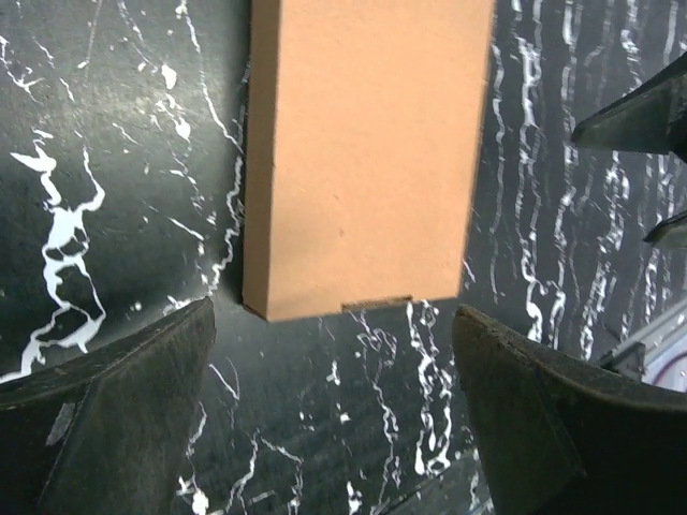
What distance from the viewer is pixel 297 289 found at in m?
0.195

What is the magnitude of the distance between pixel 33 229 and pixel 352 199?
133mm

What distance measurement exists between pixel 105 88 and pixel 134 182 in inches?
1.50

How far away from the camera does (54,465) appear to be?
67mm

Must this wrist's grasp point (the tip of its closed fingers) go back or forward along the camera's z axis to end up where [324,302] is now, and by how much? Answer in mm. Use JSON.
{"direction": "forward", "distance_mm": 56}

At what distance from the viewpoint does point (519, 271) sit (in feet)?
1.162

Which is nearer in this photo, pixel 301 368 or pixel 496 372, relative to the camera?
pixel 496 372

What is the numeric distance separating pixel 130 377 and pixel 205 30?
15.6 centimetres

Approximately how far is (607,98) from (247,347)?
39.1 centimetres

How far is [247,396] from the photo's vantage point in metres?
0.229

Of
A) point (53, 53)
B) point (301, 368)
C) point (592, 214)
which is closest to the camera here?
point (53, 53)

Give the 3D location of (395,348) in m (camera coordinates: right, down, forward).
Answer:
(0.041, 0.060, 0.287)

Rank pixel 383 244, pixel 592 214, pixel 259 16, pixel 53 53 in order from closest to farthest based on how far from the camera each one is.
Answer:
pixel 53 53, pixel 259 16, pixel 383 244, pixel 592 214

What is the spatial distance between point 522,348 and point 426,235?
14.1 cm

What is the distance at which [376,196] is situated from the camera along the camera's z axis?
0.211m

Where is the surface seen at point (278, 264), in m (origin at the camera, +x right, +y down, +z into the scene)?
(-0.025, 0.002, 0.187)

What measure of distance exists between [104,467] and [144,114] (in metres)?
0.143

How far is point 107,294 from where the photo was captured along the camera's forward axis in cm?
18.1

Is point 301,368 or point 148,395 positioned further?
point 301,368

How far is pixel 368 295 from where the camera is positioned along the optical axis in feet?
0.721

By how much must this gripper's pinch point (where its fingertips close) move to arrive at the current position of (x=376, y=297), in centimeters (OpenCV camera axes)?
(2.3, 0.1, 7.4)

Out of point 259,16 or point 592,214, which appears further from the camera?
point 592,214

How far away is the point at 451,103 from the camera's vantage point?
0.229 metres

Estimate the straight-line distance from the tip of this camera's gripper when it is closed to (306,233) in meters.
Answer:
0.054

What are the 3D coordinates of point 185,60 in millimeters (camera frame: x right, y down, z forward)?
(-65, -86, 180)

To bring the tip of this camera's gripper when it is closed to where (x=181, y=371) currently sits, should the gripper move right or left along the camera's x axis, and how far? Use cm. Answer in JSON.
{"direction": "left", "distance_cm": 4.2}

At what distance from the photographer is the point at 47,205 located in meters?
0.162
